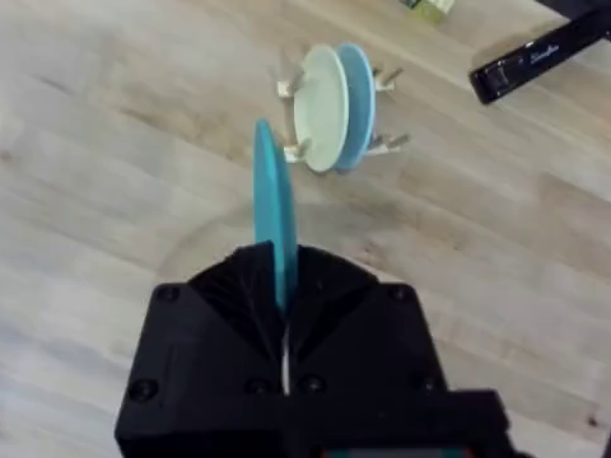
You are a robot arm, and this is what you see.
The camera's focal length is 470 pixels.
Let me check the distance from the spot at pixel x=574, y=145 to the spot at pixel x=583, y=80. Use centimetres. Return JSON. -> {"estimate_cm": 7.8}
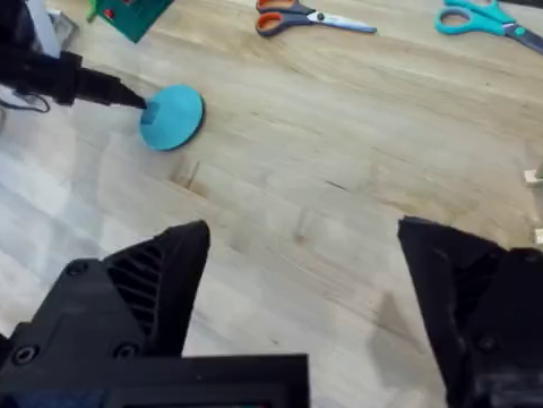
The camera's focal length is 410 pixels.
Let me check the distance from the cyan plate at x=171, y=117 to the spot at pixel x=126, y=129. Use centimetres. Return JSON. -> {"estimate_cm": 9.1}
